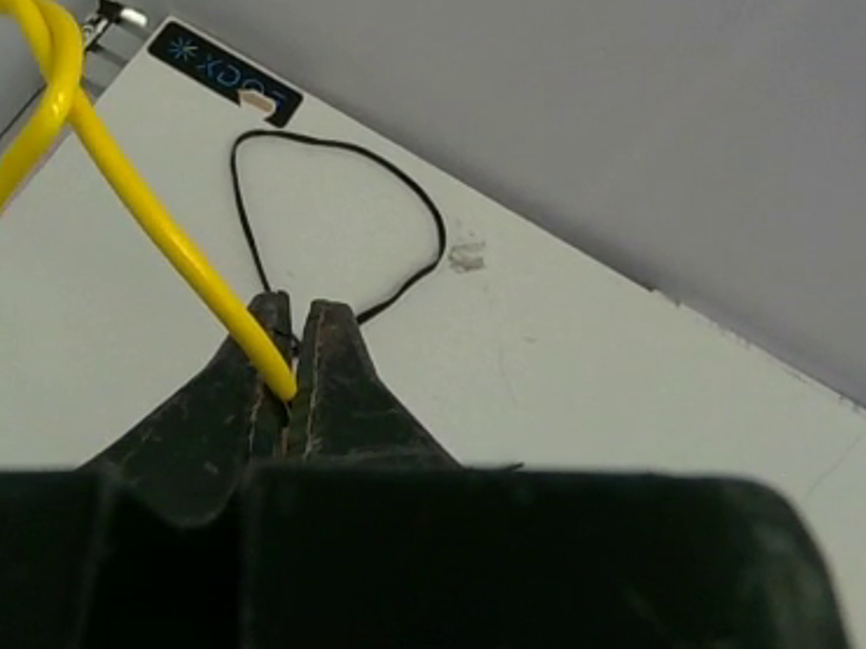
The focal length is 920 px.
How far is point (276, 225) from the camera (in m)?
0.61
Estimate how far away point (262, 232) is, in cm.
60.2
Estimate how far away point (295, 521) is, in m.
0.03
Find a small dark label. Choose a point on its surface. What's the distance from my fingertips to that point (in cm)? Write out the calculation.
Where the fingertips would meet: pixel (306, 322), depth: about 14.9 cm
Small dark label: pixel (222, 71), depth: about 65.0 cm
Ahead = object depth - fingertip depth = 65.0 - 14.9 = 50.1 cm
Right of the fingertips: about -7.7 cm
Down from the fingertips: about -12.1 cm
Total distance = sqrt(ahead^2 + right^2 + down^2) = sqrt(50.1^2 + (-7.7)^2 + (-12.1)^2) = 52.1 cm
